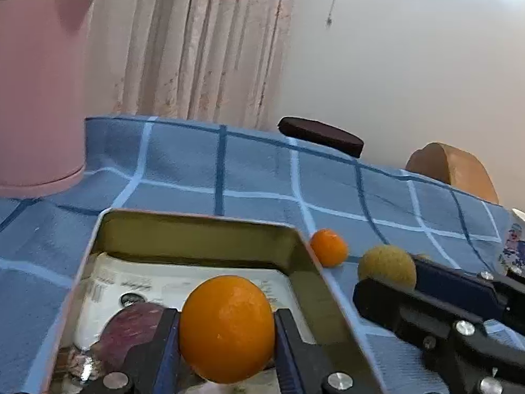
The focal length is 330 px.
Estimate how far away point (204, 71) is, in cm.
161.0
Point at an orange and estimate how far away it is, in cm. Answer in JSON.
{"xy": [227, 317], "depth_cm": 10.2}
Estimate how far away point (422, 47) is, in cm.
187.1
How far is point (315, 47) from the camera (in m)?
2.27
